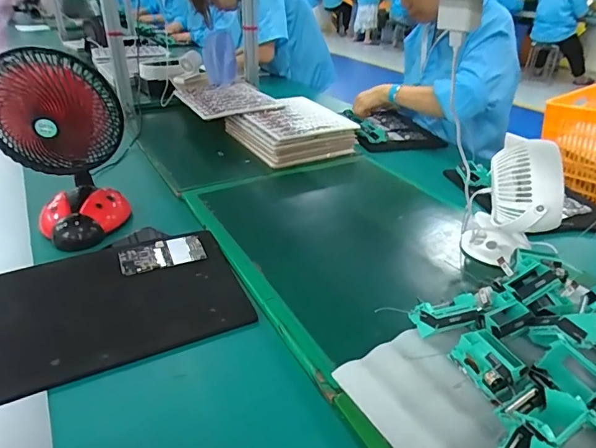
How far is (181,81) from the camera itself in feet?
3.587

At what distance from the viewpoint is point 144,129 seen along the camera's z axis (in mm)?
1100

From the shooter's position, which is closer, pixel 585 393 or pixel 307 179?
pixel 585 393

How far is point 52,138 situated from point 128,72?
593mm

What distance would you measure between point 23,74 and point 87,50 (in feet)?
2.103

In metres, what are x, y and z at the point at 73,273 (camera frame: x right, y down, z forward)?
(-0.320, 0.070, 0.618)

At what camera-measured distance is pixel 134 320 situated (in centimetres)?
57.3

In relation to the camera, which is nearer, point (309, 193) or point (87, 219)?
point (87, 219)

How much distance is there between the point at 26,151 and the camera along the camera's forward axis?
0.607 meters

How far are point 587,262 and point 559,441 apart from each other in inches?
16.79

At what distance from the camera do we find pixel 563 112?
4.578 feet

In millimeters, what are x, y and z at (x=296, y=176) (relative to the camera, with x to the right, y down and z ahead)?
(-3, -101, 920)

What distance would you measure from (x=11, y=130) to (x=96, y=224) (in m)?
0.182

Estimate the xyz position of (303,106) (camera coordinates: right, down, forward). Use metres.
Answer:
(0.013, -0.282, 1.037)

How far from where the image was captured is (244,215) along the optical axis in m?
0.833

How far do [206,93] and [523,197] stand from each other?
73.7cm

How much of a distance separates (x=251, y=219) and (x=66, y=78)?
40.0 cm

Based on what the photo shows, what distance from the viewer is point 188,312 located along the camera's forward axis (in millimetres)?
591

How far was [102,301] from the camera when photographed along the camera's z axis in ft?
1.938

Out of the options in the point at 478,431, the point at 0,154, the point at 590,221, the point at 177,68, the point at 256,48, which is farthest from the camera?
the point at 0,154

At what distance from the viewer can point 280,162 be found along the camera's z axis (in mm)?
939

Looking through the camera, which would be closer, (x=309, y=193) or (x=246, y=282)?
(x=246, y=282)

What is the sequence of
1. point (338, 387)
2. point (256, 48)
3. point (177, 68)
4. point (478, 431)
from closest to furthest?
point (478, 431) < point (338, 387) < point (177, 68) < point (256, 48)
